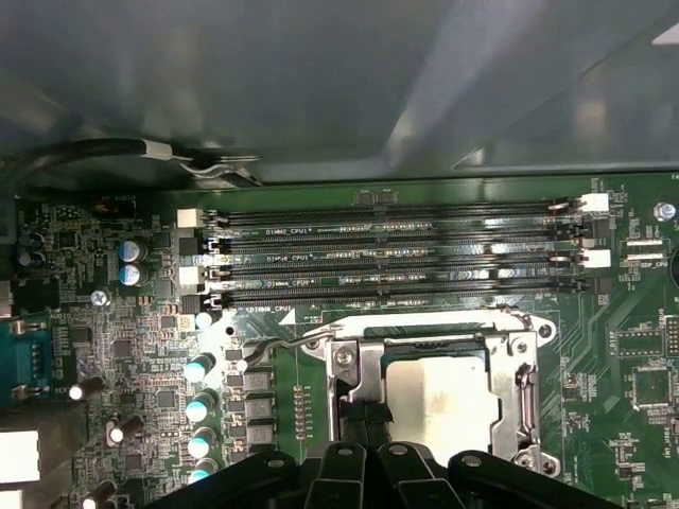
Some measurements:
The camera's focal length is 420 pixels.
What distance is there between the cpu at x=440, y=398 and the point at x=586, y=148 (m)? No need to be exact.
0.10 m
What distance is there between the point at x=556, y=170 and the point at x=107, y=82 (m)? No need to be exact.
0.16 m
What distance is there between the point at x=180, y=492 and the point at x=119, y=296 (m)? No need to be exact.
0.10 m
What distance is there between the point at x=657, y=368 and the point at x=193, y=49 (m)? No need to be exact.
0.21 m
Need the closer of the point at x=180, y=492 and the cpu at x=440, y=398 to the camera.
the point at x=180, y=492
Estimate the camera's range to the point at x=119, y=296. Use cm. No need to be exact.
17 cm
